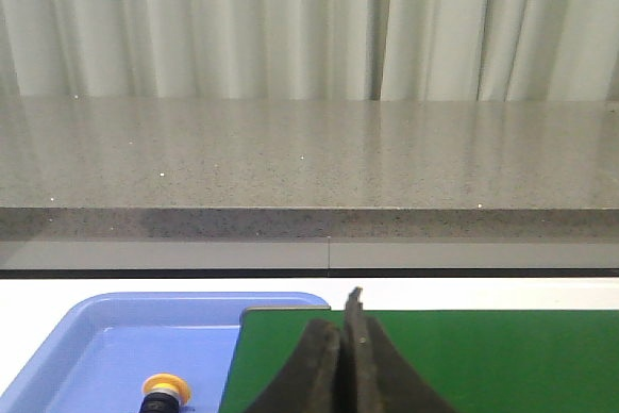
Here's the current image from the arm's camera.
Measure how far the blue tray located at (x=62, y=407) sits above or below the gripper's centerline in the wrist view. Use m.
down: 0.215 m
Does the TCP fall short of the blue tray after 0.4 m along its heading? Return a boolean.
false
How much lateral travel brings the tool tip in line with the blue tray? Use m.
left: 0.226 m
